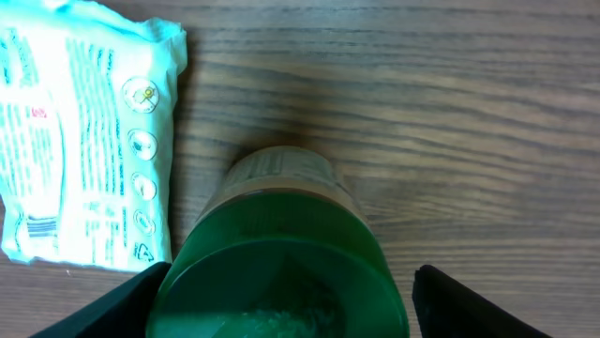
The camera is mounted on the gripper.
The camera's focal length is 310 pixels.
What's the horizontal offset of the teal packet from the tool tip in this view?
About 7.1 centimetres to the left, I think.
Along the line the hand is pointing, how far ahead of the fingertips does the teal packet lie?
3.7 centimetres from the fingertips.
